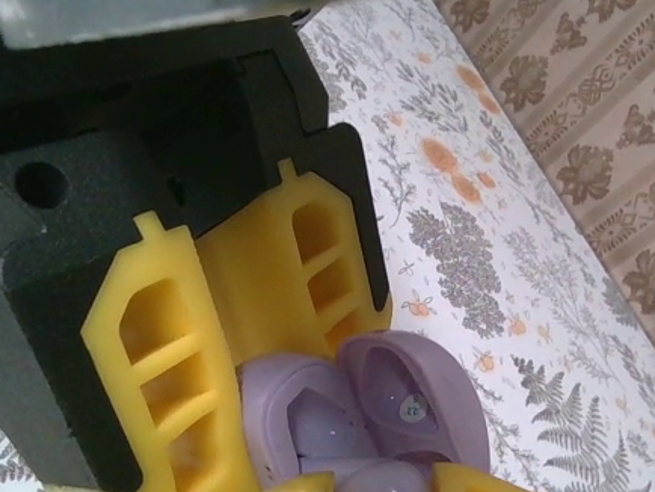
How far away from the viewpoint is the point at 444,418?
9.8 centimetres

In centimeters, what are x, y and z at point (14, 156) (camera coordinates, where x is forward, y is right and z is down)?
(7.5, -3.8, -1.1)

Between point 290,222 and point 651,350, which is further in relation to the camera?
point 651,350

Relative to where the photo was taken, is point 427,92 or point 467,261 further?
point 427,92

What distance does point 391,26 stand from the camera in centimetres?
65.9

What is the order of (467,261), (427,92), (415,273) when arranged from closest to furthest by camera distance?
1. (415,273)
2. (467,261)
3. (427,92)

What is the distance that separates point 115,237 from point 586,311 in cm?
51.1

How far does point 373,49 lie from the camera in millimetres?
606

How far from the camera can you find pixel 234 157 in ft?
0.333

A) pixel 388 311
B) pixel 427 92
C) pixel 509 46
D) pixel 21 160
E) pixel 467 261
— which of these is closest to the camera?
pixel 21 160

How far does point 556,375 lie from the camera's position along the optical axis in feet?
1.453

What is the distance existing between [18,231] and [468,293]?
1.324 feet

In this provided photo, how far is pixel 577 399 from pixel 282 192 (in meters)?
0.413

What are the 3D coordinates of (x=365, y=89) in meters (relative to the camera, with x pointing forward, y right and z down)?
(0.552, 0.036, -0.144)

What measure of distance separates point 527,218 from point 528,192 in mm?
44

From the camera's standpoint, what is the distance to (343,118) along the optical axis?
507 mm

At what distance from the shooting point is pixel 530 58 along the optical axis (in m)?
0.694

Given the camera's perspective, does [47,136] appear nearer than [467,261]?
Yes

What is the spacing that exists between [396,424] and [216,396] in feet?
0.112

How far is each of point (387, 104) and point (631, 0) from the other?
288 mm

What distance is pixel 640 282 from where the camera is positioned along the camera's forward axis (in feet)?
1.922

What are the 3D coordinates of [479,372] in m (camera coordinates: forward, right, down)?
(0.405, 0.107, 0.089)

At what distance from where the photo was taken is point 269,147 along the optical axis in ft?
0.322
